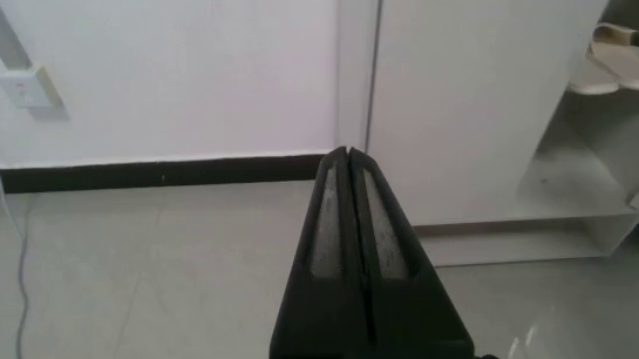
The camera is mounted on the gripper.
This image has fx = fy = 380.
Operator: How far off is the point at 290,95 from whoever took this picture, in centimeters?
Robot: Its depth is about 67.5 centimeters.
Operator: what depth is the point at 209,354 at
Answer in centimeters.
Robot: 56.4 centimeters, roughly.
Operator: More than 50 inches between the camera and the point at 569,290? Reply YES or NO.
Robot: NO
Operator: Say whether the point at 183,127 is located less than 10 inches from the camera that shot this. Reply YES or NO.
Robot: NO
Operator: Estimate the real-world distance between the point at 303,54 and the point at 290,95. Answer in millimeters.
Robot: My estimate is 78 millimeters.
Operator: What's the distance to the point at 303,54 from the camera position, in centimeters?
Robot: Roughly 62.8 centimeters.
